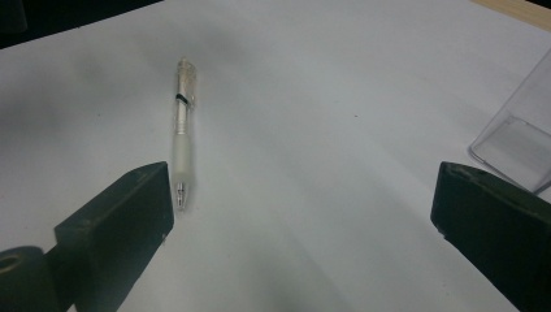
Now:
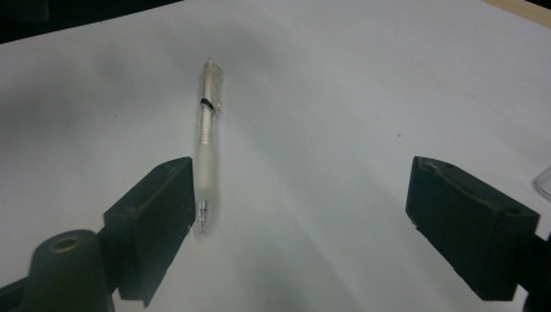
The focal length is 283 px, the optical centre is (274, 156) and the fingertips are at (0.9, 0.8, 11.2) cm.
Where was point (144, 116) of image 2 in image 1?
[125, 113]
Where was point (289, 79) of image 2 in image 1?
[258, 73]
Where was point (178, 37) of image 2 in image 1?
[153, 38]
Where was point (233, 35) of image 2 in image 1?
[205, 34]
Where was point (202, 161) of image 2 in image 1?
[179, 149]
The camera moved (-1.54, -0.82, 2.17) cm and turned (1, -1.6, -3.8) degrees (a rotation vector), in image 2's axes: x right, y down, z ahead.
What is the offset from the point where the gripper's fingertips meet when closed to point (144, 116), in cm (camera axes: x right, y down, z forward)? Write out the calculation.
Same point in image 1: (125, 113)
Lens distortion: small
Corrected for the turn = (125, 113) rotated by (-1, 1.6, 3.8) degrees = (138, 109)
Parallax in y = 109 - 116 = -7 px, too small to triangulate
Estimated depth ≈ 20.1 cm
Right of the camera = (x - centre x) * depth / focal length = (144 - 274) * 20.1 / 283 = -9.2 cm
Down from the camera = (y - centre y) * depth / focal length = (116 - 156) * 20.1 / 283 = -2.8 cm
From the fingertips = (right, down, depth) - fingertips = (-9.2, -2.8, 20.1) - (0.9, 0.8, 11.2) = (-10.1, -3.6, 8.9) cm
If I closed now, would that point be between the fingertips? no
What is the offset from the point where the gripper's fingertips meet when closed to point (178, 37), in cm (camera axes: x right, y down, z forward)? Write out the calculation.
Same point in image 1: (153, 38)
Lens distortion: small
Corrected for the turn = (153, 38) rotated by (-1, 1.6, 3.8) degrees = (171, 38)
Parallax in x = 171 - 178 = -7 px, too small to triangulate
Estimated depth ≈ 26.5 cm
Right of the camera ≈ -9.0 cm
Down from the camera ≈ -11.3 cm
From the fingertips = (right, down, depth) - fingertips = (-9.0, -11.3, 26.5) - (0.9, 0.8, 11.2) = (-9.9, -12.1, 15.3) cm
If I closed now, would that point be between the fingertips? no
